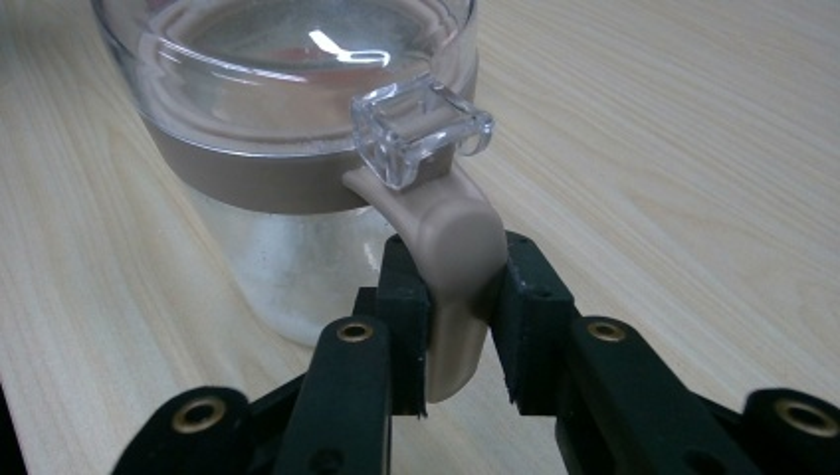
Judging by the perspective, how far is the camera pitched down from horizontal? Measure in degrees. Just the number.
55
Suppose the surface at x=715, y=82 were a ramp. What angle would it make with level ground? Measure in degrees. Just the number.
0
